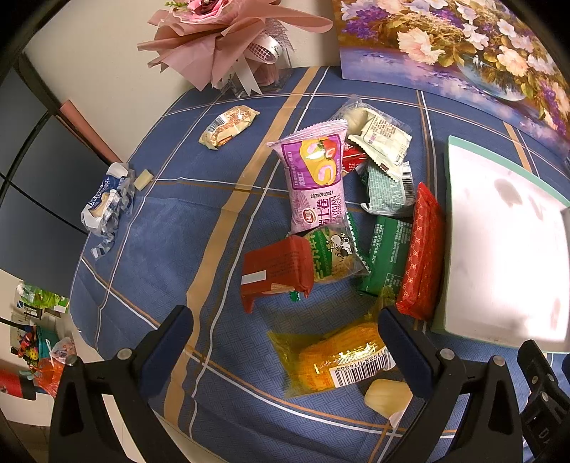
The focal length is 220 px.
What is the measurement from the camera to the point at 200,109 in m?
0.418

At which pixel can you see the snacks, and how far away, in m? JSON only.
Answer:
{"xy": [321, 199], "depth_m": 0.180}

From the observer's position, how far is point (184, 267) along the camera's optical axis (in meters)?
0.249

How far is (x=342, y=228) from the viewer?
0.191 meters

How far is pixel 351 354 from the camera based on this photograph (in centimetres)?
13.4

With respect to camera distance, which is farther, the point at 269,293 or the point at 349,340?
the point at 269,293

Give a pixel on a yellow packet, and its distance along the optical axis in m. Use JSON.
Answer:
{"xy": [334, 359], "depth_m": 0.136}

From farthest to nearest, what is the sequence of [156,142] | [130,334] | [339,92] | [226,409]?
1. [156,142]
2. [339,92]
3. [130,334]
4. [226,409]

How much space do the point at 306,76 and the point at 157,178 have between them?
0.372 m

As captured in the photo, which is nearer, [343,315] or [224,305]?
[343,315]

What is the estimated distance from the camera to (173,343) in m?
0.079

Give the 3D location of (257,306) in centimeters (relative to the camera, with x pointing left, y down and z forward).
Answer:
(2.6, 6.1, 20.8)

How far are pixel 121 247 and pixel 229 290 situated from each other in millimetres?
242

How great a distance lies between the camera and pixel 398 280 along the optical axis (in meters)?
0.160

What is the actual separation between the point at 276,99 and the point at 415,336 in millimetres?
419

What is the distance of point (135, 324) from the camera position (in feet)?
0.777

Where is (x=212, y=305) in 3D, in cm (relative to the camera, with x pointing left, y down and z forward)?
(7.8, 6.5, 22.0)

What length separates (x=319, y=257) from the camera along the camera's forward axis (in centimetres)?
18.7

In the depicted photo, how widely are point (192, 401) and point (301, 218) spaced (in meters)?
0.230
